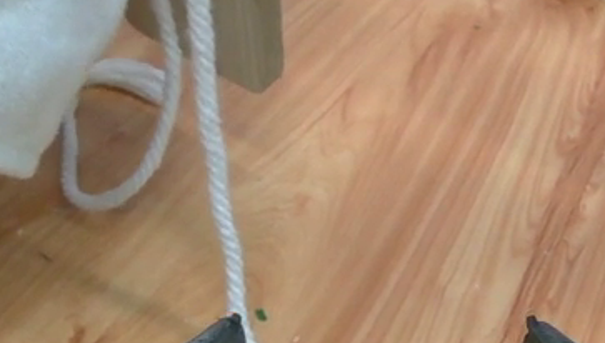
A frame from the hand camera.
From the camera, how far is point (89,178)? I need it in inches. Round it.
13
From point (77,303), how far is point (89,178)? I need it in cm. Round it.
7
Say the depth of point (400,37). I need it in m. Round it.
0.41
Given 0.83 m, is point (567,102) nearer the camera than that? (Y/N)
Y
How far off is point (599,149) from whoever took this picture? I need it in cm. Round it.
36
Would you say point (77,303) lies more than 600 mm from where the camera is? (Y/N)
N
